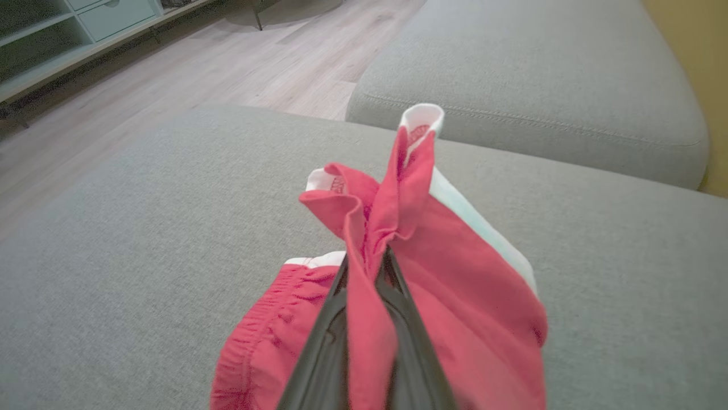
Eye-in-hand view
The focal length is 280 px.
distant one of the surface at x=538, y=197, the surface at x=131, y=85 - The surface at x=131, y=85.
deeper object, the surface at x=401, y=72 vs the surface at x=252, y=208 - The surface at x=401, y=72.
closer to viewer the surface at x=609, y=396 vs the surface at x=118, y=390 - The surface at x=609, y=396.
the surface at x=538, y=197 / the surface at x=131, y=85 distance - 203 centimeters.
